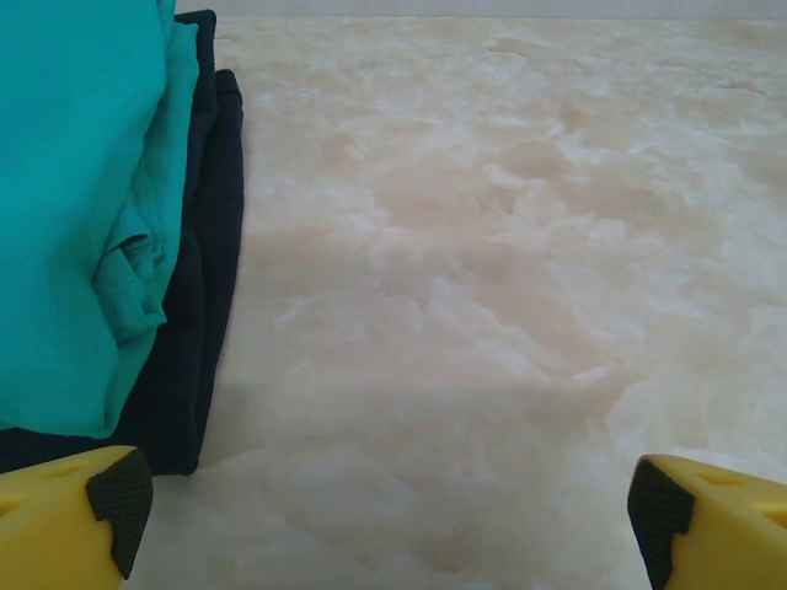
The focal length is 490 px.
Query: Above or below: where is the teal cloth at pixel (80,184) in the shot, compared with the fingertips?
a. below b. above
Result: b
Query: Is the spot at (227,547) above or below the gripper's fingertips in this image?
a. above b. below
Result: b
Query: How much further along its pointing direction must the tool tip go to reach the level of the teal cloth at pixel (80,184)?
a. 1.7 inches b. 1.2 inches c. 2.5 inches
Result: c
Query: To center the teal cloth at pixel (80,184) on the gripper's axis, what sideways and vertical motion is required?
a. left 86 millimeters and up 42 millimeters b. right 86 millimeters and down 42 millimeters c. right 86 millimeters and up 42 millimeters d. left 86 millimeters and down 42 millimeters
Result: a
